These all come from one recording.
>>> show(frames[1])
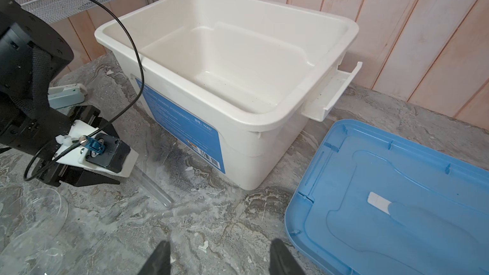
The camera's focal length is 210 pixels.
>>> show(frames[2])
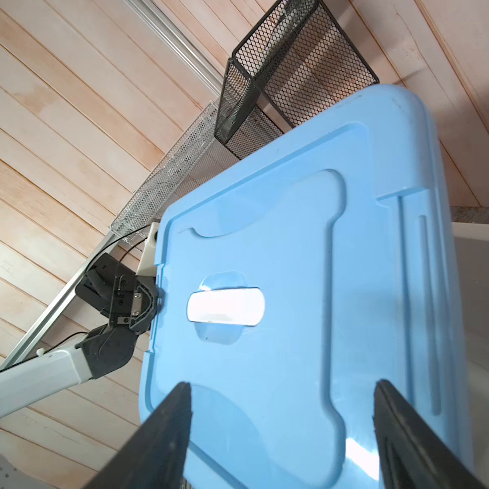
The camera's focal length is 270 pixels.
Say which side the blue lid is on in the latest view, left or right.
right

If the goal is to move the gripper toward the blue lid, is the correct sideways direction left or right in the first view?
right

